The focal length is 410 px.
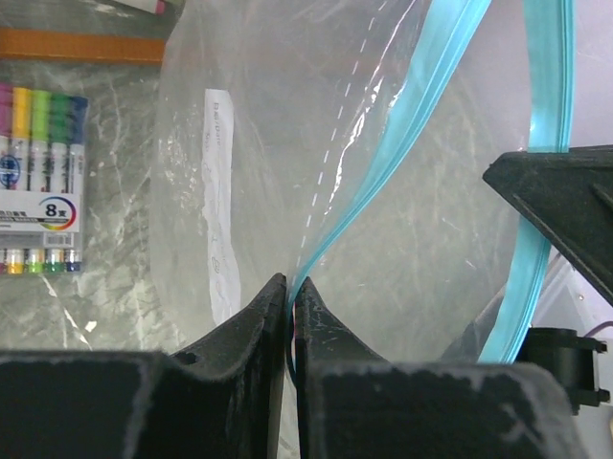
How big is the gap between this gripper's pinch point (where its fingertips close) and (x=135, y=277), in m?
0.235

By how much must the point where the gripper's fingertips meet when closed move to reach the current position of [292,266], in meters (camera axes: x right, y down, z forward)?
(-0.009, 0.019, 0.270)

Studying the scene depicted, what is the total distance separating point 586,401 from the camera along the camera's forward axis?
40.4 cm

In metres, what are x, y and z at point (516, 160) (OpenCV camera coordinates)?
(0.079, -0.026, 0.155)

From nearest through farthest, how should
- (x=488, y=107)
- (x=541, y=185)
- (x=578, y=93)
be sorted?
(x=541, y=185) → (x=578, y=93) → (x=488, y=107)

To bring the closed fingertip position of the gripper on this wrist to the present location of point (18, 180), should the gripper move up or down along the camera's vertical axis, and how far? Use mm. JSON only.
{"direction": "up", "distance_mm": 54}

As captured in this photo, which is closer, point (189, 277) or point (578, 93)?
point (189, 277)

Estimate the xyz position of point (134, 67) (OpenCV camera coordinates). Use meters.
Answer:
(-0.153, -0.144, 0.366)

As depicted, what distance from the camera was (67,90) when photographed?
33.5cm

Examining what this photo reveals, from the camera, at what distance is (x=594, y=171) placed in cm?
14.3

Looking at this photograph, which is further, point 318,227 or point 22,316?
point 318,227

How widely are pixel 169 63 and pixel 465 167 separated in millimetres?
422

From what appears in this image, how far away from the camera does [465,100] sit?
0.621m

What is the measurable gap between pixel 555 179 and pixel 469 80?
556 millimetres

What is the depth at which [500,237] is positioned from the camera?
0.614m

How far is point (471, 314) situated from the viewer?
55.3 centimetres

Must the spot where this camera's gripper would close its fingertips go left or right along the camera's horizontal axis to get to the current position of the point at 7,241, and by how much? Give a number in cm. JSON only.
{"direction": "left", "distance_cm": 20.5}

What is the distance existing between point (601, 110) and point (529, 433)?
67.9 centimetres

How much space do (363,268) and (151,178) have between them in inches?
9.56

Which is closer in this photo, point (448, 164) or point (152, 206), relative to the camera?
point (152, 206)

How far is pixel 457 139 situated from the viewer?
0.595 m

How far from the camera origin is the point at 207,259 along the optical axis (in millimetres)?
376

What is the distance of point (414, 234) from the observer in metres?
0.519

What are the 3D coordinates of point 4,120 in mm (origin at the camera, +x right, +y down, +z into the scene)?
(-220, -80, 299)

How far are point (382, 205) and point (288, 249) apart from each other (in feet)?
0.471

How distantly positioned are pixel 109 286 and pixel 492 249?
50.8cm

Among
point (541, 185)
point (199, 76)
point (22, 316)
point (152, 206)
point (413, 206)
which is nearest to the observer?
point (541, 185)
